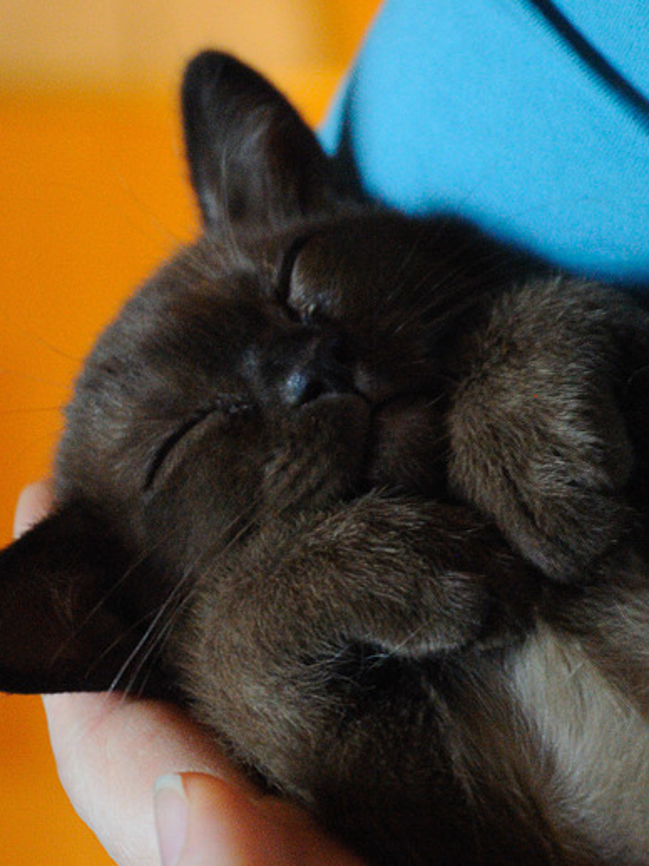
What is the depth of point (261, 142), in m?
0.637
